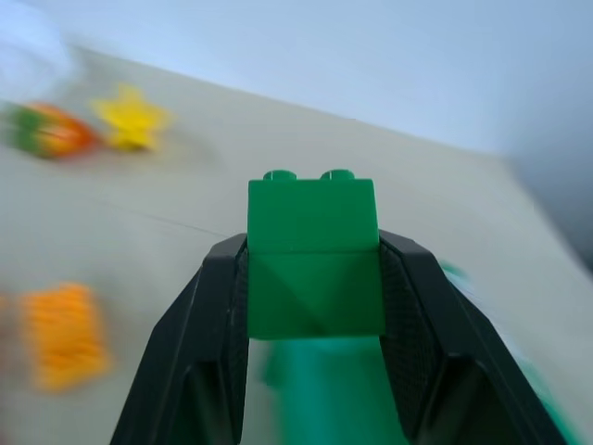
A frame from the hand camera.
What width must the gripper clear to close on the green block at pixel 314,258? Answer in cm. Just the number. 3.1
